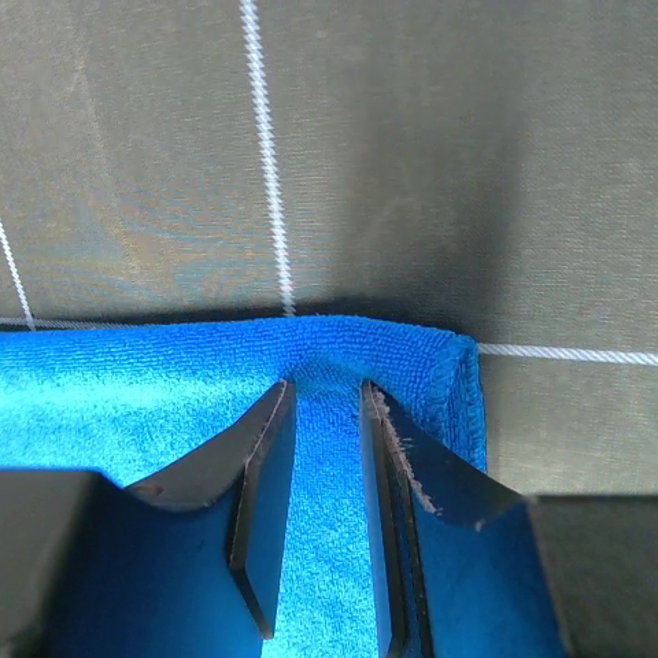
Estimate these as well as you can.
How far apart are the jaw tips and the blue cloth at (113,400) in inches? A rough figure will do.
3 inches.
